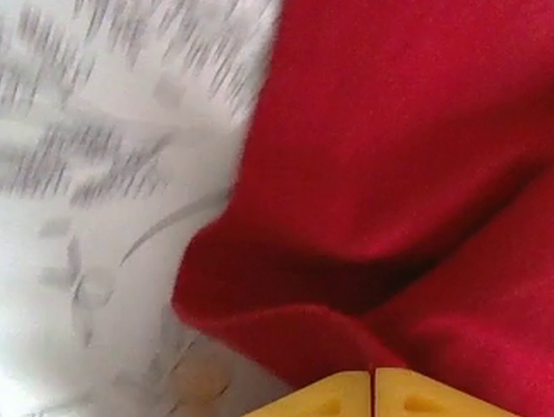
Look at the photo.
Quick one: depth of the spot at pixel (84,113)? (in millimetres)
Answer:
141 millimeters
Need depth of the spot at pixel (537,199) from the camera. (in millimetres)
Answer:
140 millimeters
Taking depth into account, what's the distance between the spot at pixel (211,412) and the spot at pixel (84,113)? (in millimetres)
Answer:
71 millimeters
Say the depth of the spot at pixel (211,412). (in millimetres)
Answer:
155 millimeters
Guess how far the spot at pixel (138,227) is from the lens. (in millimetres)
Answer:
146 millimeters
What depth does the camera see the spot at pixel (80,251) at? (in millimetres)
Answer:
145 millimeters
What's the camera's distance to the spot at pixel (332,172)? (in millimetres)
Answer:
147 millimeters
